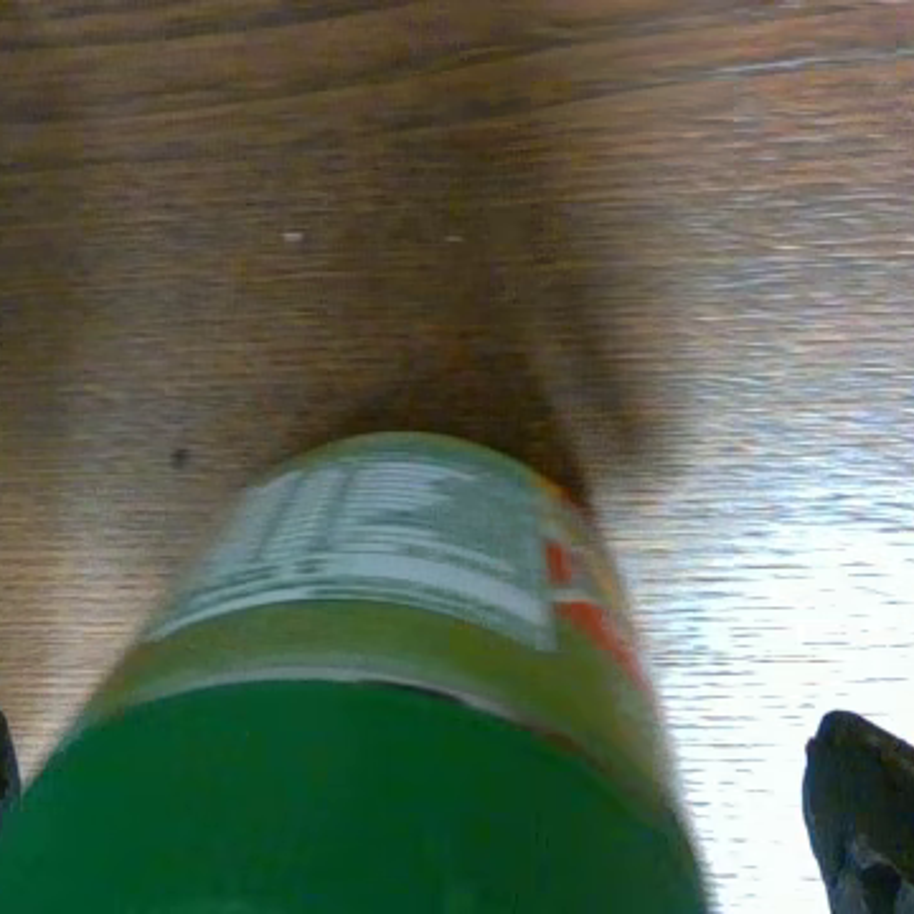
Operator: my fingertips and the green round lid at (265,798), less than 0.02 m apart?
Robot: No
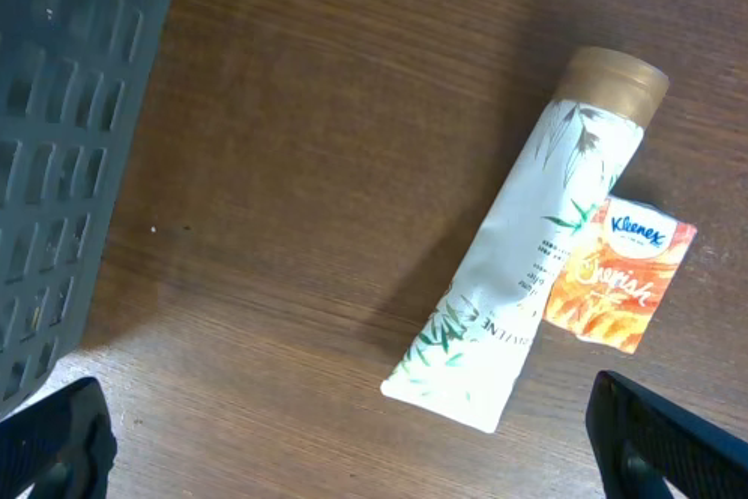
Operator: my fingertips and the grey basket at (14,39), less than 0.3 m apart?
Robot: Yes
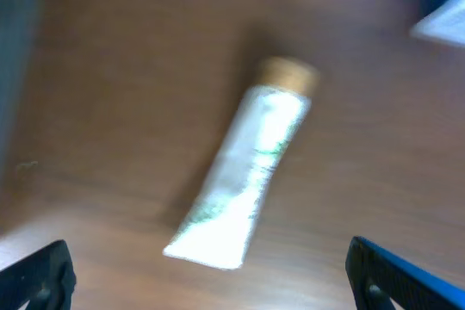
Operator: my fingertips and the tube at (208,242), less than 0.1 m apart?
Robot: No
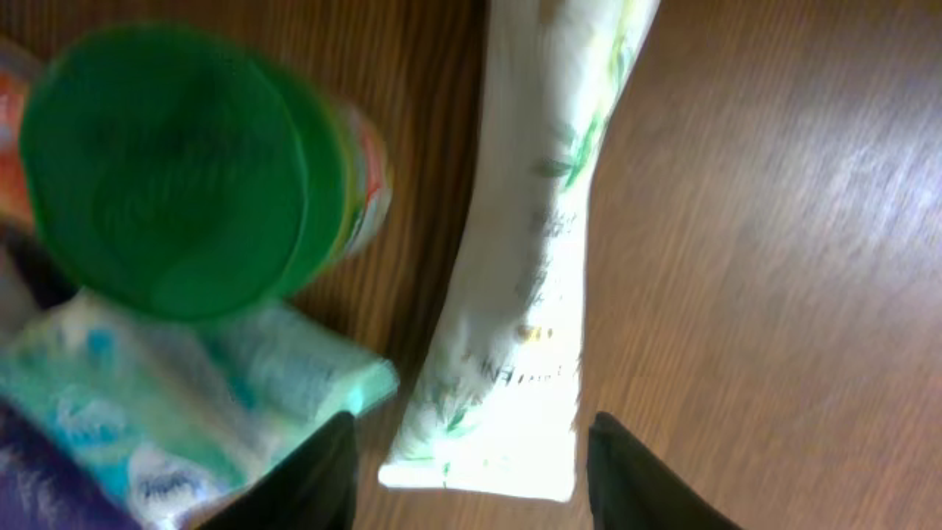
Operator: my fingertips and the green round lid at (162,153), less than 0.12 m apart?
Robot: Yes
